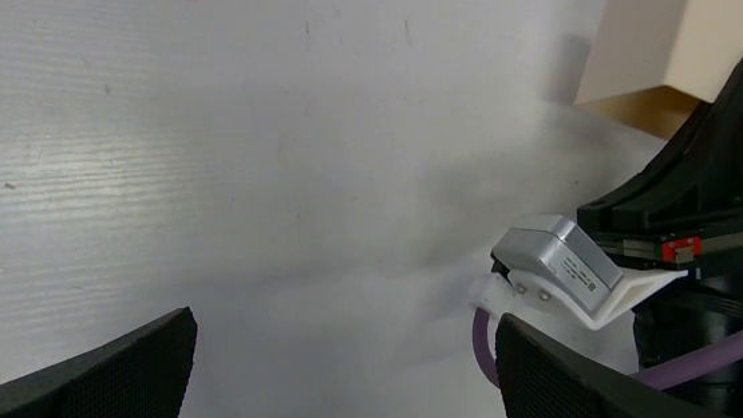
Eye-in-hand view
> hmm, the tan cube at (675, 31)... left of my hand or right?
right
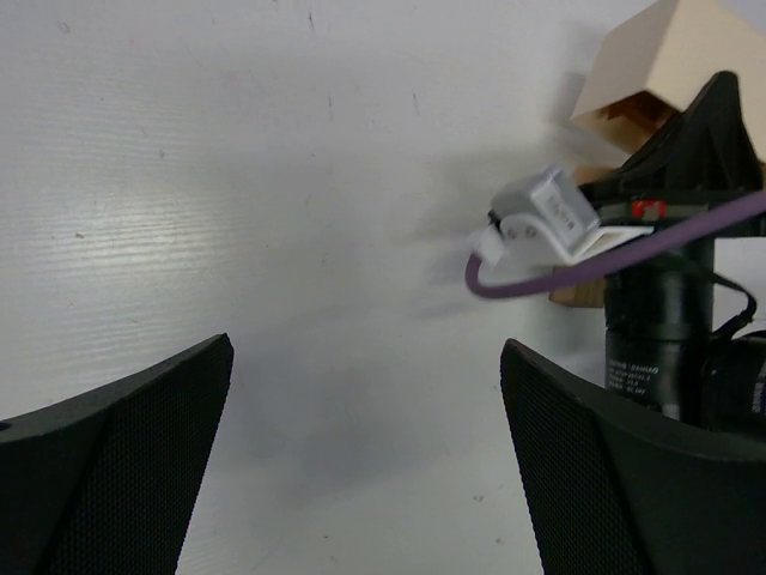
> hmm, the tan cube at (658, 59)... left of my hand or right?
right
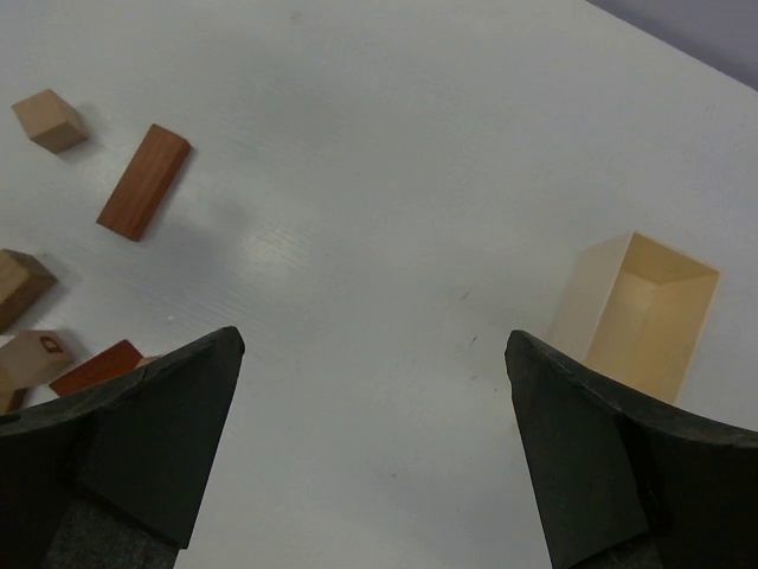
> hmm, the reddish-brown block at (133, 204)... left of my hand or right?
left
